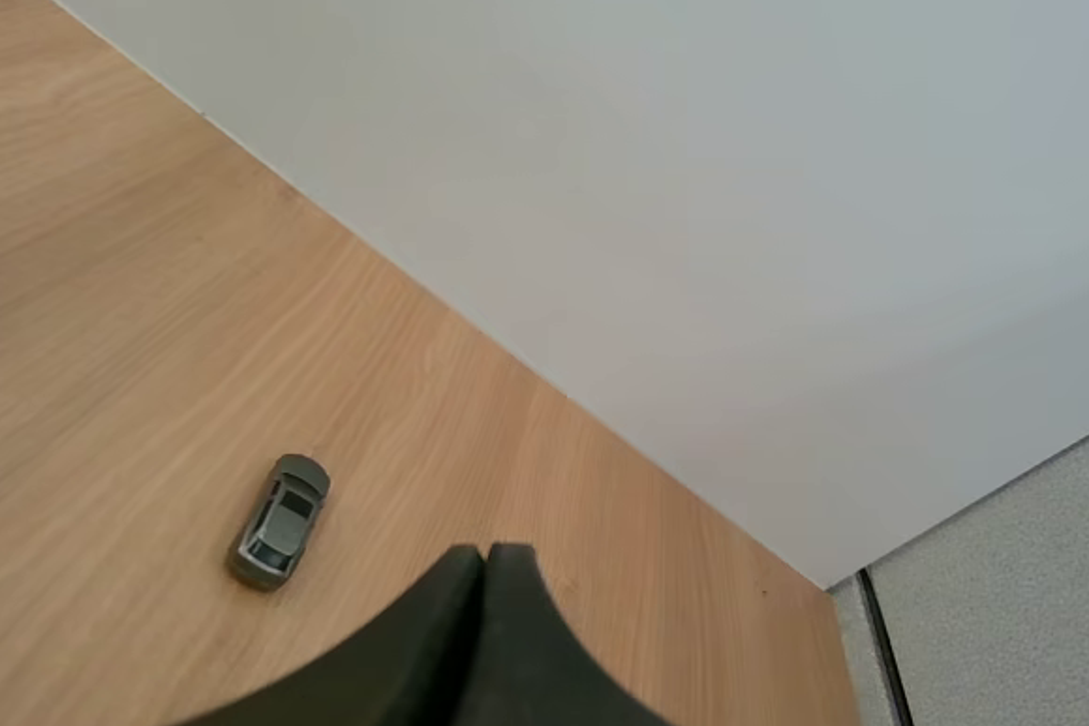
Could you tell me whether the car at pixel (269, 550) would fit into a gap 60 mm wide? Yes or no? Yes.
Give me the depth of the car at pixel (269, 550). 291 mm.
